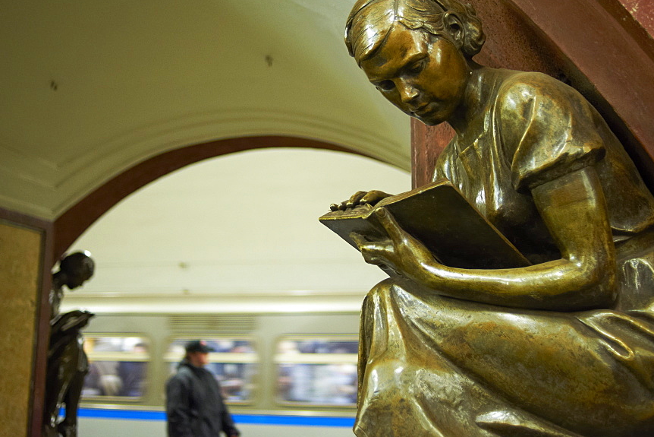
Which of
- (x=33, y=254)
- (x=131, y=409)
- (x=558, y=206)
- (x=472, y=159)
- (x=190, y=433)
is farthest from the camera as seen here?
(x=131, y=409)

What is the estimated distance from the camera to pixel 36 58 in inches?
155

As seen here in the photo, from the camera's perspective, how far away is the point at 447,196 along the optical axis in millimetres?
1054

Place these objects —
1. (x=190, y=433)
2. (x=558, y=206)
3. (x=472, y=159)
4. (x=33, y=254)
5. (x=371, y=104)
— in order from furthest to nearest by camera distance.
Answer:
(x=190, y=433) → (x=33, y=254) → (x=371, y=104) → (x=472, y=159) → (x=558, y=206)

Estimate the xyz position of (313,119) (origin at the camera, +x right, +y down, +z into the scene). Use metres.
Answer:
(-0.09, -0.68, 4.67)

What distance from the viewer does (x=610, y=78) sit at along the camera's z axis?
4.55 feet

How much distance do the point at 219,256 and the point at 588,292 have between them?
9.05 m

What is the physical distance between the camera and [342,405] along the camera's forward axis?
26.2ft

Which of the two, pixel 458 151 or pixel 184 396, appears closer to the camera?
pixel 458 151

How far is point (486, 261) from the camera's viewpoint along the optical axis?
1172 mm

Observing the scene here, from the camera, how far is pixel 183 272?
9.87 meters

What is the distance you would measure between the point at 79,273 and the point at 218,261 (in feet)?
14.9

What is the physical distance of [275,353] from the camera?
8.43m

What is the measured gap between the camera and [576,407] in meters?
1.03

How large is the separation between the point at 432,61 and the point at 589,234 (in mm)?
401

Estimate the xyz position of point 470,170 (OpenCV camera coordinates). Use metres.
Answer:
(0.28, -0.09, 1.33)

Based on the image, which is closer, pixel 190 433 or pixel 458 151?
pixel 458 151

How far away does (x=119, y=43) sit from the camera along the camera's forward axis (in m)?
3.96

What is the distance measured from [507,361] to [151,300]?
8.59m

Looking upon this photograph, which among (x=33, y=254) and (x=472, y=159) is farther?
(x=33, y=254)

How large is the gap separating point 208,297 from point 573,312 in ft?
27.1

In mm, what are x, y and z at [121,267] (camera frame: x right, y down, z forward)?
(-3090, 731, 10143)

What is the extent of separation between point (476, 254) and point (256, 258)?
8.55 metres
